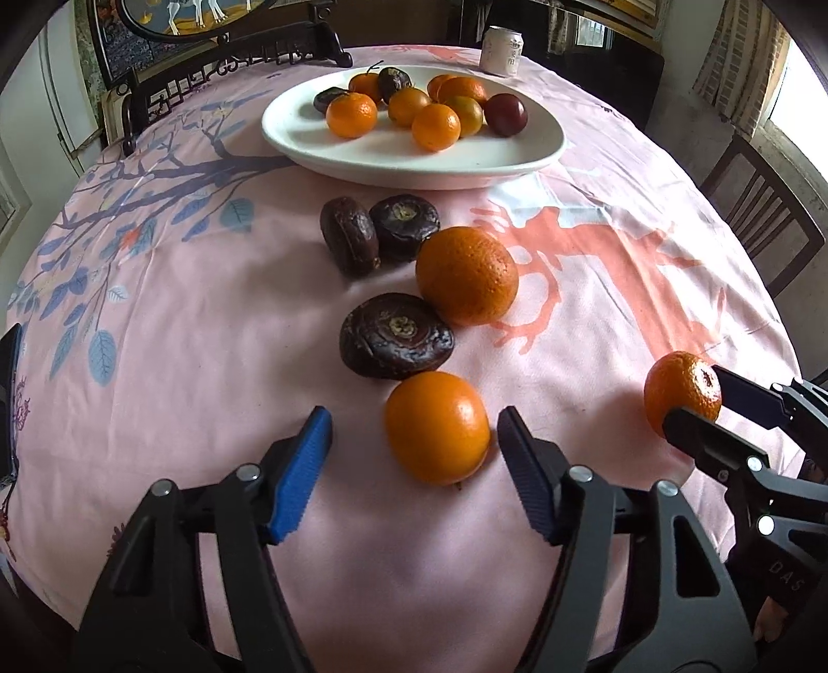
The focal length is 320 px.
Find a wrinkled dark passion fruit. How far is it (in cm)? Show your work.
Location: (395, 337)
Edge pixels: (339, 336), (454, 336)
Apparent size = 454 − 339 = 115 px
True size ≈ 4.4 cm
Depth = focal length × true size / apparent size = 320 × 4.4 / 115 = 12.2 cm
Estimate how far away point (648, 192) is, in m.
0.230
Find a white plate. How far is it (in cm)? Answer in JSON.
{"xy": [407, 169], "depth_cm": 15.2}
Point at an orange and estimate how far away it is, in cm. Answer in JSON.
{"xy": [435, 414], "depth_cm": 9.6}
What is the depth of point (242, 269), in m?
0.156
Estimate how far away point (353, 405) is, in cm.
12.5
